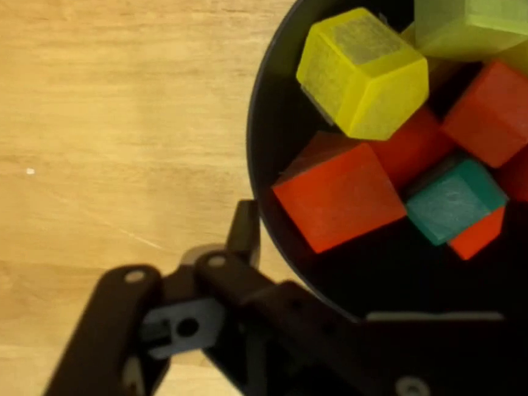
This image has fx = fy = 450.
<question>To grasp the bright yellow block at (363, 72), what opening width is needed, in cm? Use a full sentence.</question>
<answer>The real width of the bright yellow block at (363, 72) is roughly 5.2 cm.</answer>
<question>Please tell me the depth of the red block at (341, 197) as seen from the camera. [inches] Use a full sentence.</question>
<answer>In camera coordinates, the red block at (341, 197) has a depth of 7.4 in.</answer>
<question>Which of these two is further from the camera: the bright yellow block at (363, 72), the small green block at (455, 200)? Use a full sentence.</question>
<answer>Of the two, the bright yellow block at (363, 72) and the small green block at (455, 200), the farther is the small green block.</answer>
